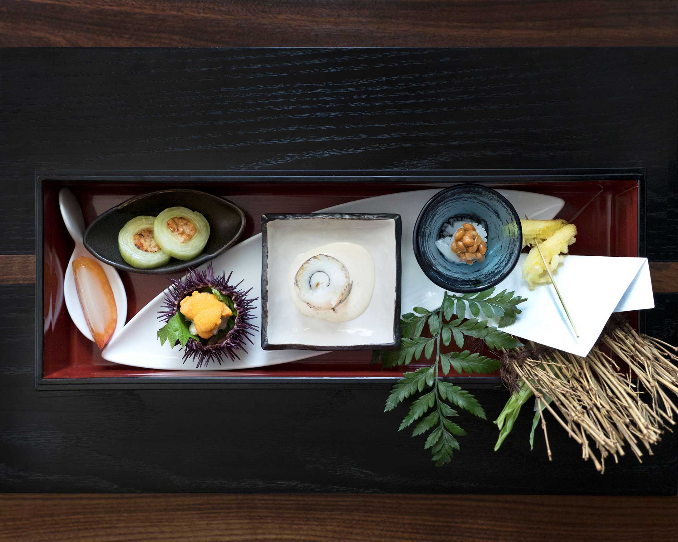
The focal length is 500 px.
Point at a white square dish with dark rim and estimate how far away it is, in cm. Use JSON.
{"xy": [311, 237], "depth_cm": 34.7}
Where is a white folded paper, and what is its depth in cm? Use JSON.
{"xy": [580, 297], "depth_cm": 32.7}
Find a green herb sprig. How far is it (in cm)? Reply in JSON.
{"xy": [447, 361], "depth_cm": 33.7}
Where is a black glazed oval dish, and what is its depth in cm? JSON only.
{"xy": [153, 206], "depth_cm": 35.9}
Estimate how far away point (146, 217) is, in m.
0.36
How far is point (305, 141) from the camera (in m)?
0.37
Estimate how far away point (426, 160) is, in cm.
36.8
